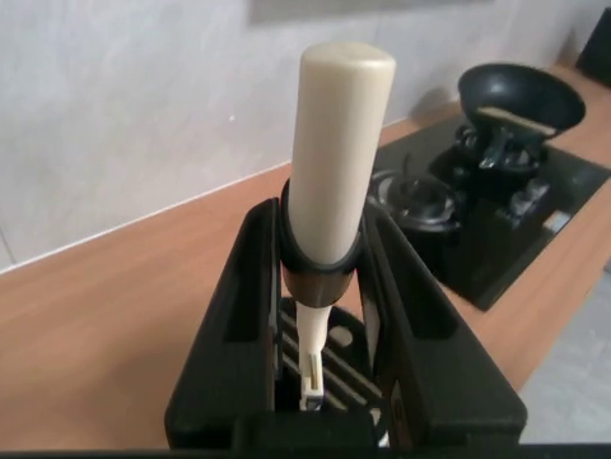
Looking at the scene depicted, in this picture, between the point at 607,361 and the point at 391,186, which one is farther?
the point at 607,361

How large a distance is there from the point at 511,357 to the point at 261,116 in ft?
1.90

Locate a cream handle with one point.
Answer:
(339,139)

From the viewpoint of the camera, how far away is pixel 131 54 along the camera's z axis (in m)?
0.57

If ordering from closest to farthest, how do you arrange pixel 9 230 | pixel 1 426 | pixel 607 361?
pixel 1 426
pixel 9 230
pixel 607 361

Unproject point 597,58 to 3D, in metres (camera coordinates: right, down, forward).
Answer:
(0.979, -0.576, 1.430)

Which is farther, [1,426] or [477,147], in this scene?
[477,147]

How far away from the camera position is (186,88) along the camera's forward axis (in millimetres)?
659

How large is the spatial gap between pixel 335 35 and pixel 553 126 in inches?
20.73

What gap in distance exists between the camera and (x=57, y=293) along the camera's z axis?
56.0 centimetres

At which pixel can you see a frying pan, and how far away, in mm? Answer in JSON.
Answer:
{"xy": [519, 102], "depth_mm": 967}

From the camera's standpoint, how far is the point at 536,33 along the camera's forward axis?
1.38m

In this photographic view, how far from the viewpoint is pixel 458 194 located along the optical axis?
80.5 cm

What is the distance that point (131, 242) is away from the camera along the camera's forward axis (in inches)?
25.92

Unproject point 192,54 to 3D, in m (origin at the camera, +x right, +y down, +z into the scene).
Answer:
(-0.176, -0.271, 0.632)

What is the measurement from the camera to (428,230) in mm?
711

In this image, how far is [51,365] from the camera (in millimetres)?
475

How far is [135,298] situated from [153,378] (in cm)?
13.1

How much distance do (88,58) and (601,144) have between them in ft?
3.85
